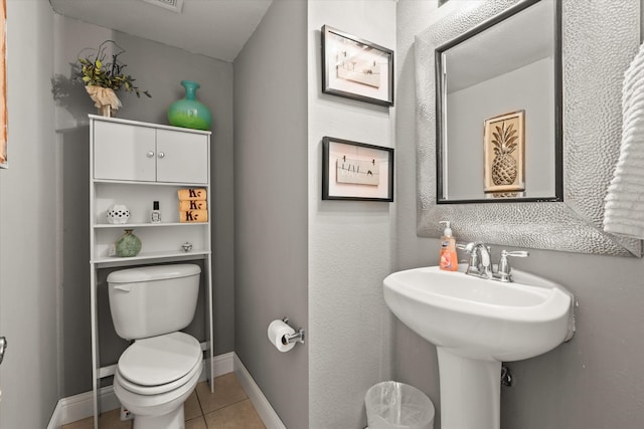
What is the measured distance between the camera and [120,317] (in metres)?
1.50

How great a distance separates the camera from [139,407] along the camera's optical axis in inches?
47.6

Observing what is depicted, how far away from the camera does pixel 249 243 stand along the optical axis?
1775 mm

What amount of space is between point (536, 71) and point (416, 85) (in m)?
0.46

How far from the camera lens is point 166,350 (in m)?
1.46

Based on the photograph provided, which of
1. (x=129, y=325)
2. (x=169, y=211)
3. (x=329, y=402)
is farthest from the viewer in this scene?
(x=169, y=211)

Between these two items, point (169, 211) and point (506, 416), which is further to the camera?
point (169, 211)

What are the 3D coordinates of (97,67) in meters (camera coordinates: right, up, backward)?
(-1.19, 0.77, -1.46)

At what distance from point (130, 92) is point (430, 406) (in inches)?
92.1

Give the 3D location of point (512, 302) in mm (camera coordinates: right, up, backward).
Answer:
(585, -272, -850)

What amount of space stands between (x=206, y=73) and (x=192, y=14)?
1.42 feet

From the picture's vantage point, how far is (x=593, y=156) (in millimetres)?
790

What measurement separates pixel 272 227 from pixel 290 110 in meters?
0.59

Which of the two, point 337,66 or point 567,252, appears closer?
point 567,252

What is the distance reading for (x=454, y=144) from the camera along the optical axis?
1.15 metres

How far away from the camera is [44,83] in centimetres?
135

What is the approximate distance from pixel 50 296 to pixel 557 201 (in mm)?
2223

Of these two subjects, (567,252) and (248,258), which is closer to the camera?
(567,252)

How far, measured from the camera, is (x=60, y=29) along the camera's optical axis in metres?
1.54

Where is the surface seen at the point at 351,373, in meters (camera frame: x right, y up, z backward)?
(0.13, -0.71, -1.25)

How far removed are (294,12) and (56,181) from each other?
1.54 metres

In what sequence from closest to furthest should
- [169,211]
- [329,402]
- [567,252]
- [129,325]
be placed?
[567,252]
[329,402]
[129,325]
[169,211]

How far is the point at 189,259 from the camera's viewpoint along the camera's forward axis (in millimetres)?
1882
